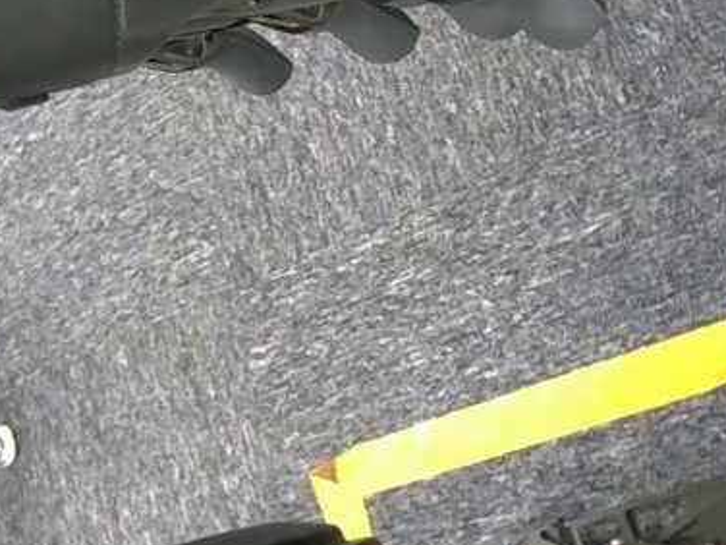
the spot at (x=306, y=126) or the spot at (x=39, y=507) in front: the spot at (x=306, y=126)
